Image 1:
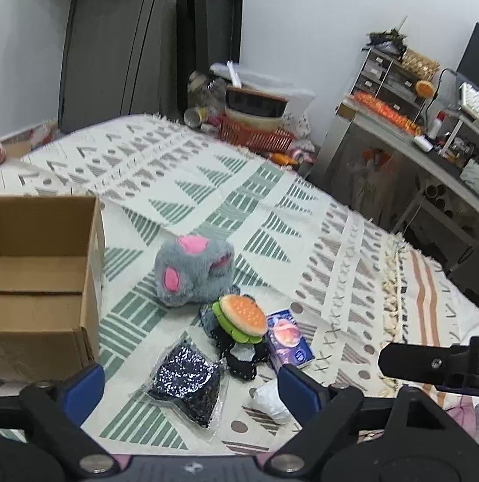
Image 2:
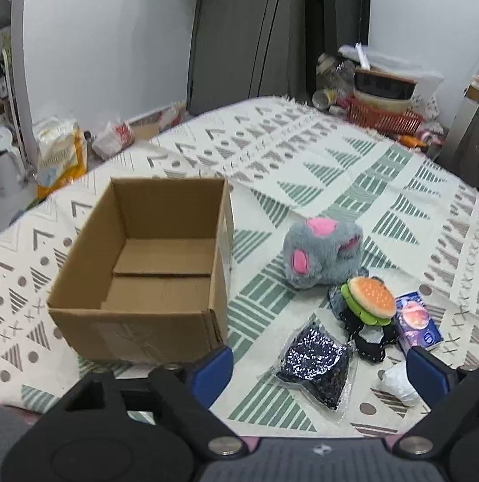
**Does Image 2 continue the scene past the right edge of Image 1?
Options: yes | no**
no

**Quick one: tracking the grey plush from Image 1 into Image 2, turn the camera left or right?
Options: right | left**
right

